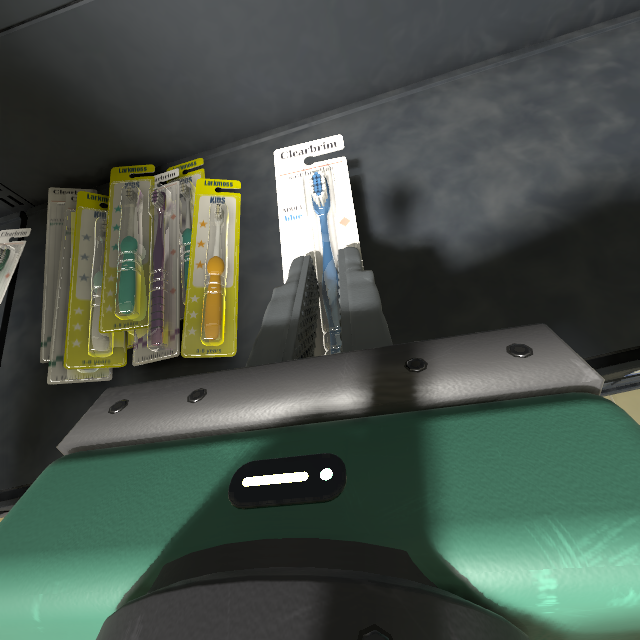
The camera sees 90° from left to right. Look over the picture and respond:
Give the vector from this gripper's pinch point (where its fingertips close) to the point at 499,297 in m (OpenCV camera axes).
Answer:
(0.150, 0.008, 0.093)

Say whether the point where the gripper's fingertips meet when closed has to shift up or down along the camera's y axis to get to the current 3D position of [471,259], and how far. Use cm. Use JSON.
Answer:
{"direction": "up", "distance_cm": 2.8}

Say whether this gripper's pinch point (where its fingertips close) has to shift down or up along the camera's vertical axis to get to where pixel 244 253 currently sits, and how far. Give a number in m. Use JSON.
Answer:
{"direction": "up", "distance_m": 0.043}

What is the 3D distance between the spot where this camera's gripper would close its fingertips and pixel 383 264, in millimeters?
139

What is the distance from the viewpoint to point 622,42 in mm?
346

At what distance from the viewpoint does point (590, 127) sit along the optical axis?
1.041ft

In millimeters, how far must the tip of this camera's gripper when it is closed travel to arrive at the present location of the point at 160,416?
129

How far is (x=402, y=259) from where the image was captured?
1.003ft

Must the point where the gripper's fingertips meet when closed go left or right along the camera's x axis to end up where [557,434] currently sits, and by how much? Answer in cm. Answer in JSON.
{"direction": "right", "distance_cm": 3.1}

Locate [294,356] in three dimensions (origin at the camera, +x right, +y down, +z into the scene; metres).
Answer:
(-0.008, 0.012, 0.102)

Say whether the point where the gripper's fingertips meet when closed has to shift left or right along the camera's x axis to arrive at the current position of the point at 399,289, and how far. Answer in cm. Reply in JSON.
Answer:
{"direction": "right", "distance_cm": 6.9}

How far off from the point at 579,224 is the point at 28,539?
1.258 feet

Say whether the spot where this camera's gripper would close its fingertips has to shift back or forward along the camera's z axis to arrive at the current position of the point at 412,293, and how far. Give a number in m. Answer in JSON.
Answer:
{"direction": "forward", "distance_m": 0.109}

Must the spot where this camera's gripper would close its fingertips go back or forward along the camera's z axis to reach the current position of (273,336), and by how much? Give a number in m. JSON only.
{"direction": "back", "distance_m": 0.073}

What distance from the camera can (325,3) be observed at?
0.296 m

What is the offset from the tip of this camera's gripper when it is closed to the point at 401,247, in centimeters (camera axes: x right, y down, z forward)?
(7.4, -4.2, 12.7)

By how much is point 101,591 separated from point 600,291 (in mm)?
346

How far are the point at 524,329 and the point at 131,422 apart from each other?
90 mm

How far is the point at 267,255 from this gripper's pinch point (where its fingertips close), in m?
0.169

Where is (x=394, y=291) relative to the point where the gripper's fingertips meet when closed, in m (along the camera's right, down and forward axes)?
(0.064, 0.002, 0.113)
